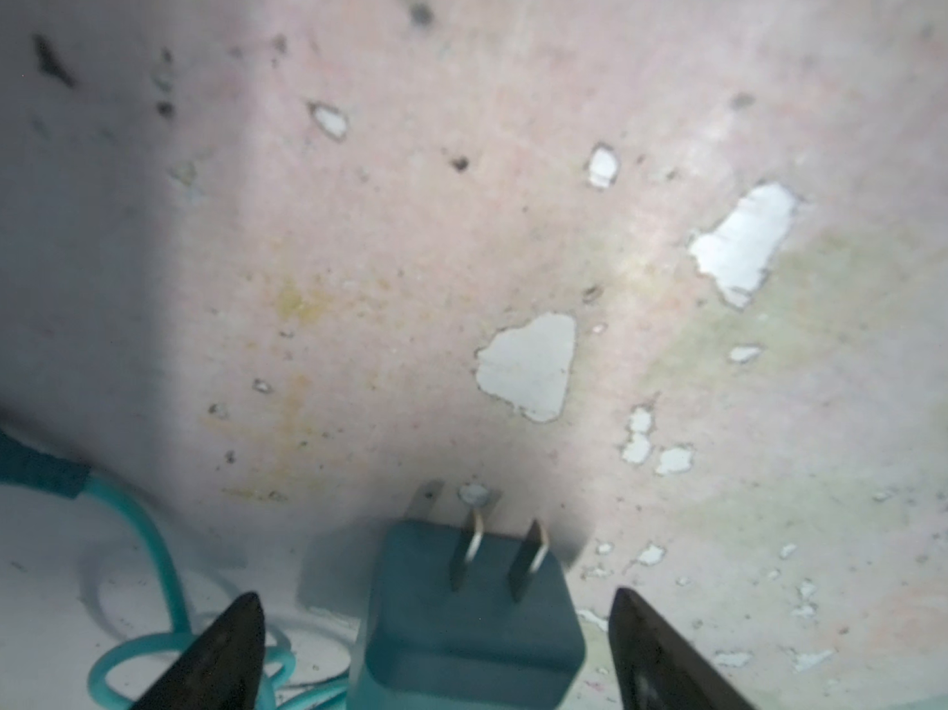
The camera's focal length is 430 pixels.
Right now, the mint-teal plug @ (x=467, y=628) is 2.1 cm from the gripper tips.
